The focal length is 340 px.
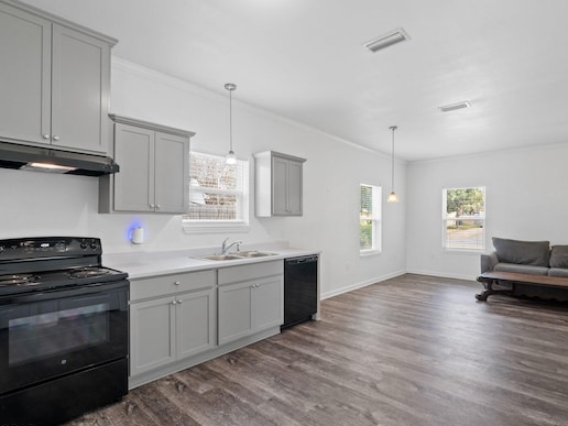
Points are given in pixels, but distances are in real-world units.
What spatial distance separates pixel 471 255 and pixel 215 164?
5783 mm

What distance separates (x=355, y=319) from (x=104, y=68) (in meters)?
3.75

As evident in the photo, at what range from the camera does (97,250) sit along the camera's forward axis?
2902 millimetres

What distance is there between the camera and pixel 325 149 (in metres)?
5.57

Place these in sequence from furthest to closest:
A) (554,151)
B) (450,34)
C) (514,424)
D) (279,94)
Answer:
(554,151)
(279,94)
(450,34)
(514,424)

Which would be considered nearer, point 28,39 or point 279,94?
point 28,39

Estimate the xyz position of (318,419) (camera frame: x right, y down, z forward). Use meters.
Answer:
(0.23, 1.37, 2.20)

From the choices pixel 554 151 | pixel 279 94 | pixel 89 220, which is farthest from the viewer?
pixel 554 151

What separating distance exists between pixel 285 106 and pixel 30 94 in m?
2.63

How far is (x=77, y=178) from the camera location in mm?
2967

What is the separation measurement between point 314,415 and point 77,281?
1803 mm

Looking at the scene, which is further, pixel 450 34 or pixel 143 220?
pixel 143 220

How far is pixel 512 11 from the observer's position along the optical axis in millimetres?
2263

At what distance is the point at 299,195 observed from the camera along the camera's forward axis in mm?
4653

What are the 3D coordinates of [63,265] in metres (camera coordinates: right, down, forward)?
(-1.68, 0.41, 2.72)

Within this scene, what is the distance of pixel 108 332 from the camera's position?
2447 millimetres

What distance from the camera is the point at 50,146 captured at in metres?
2.50

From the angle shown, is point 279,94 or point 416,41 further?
point 279,94

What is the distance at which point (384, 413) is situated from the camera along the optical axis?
88.3 inches

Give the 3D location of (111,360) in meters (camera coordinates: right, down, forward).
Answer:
(-1.20, 1.04, 2.45)

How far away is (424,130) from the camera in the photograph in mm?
5230

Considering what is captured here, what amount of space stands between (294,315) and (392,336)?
1.15m

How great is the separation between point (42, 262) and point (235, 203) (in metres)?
2.08
